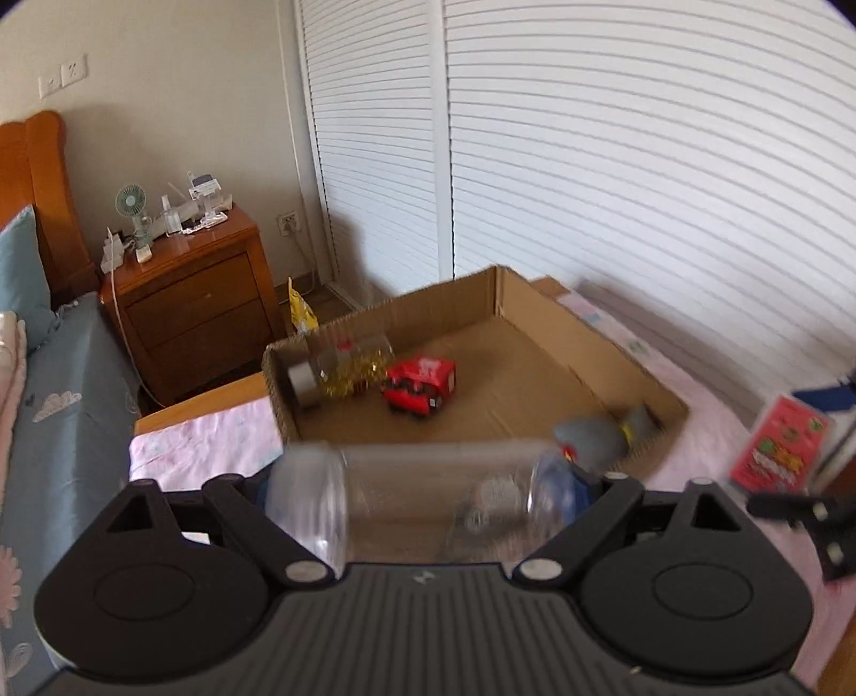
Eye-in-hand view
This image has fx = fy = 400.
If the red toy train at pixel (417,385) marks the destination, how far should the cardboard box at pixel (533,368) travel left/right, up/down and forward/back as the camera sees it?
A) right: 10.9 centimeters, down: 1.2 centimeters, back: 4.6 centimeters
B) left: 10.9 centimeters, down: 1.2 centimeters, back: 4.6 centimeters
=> B
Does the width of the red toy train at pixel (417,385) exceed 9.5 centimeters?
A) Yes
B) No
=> B
